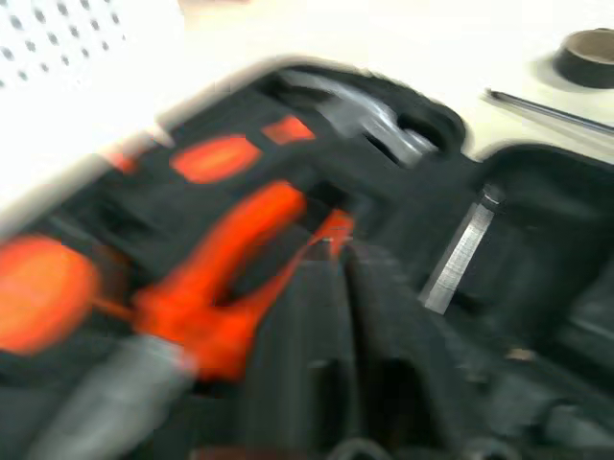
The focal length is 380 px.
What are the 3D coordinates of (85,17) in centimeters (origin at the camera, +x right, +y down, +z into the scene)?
(-14.9, -14.6, 25.1)

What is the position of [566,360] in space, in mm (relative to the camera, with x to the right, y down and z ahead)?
(89, 44, 129)

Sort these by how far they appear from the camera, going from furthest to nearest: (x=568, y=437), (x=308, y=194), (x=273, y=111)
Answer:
1. (x=273, y=111)
2. (x=308, y=194)
3. (x=568, y=437)

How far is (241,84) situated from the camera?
8.99 inches

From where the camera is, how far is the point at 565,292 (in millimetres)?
142

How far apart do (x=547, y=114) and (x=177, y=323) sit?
0.251 meters

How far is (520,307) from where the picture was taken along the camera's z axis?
13.9 cm

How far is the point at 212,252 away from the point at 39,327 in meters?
0.064

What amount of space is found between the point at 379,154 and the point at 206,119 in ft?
0.318

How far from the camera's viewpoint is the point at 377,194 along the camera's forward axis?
0.555ft

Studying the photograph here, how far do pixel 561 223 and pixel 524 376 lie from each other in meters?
0.082

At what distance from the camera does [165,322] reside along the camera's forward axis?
0.133 meters

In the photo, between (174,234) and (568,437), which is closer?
(568,437)

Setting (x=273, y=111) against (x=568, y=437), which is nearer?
(x=568, y=437)

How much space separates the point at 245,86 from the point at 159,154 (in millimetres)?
72

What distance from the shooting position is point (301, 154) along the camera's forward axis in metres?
0.186

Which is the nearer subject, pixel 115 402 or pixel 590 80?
pixel 115 402

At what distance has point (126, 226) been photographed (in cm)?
16.5

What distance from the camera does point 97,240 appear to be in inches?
6.07

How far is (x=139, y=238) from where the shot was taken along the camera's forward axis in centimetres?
15.9

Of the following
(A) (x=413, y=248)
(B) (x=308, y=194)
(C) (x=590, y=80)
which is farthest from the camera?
(C) (x=590, y=80)

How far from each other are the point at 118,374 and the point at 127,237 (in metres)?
0.059

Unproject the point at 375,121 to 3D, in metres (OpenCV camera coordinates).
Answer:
(0.037, -0.061, 0.206)
